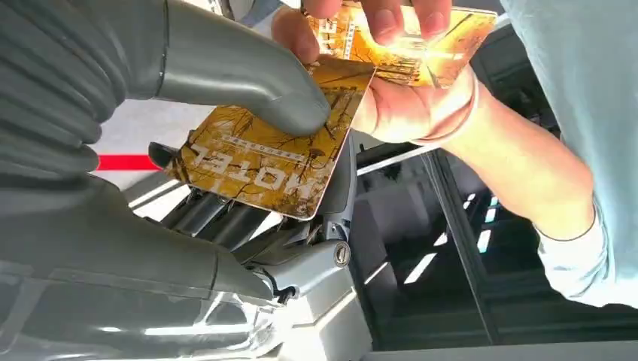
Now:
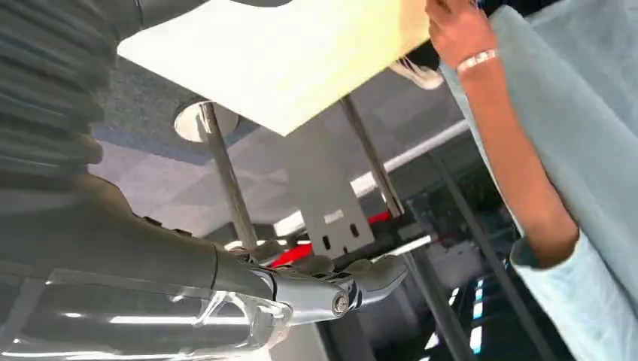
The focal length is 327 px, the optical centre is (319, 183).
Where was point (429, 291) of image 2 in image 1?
[444, 194]
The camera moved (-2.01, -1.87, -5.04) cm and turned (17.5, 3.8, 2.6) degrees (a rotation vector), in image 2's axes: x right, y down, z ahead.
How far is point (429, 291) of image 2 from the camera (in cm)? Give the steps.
Same point in image 1: (444, 194)
Lens distortion: small
With the camera's turn undone = (444, 194) rotated by (-17.5, -3.8, -2.6) degrees = (429, 291)
Disparity in x = 429 − 429 = 0 px, too small to triangulate
Estimated depth ≈ 331.1 cm
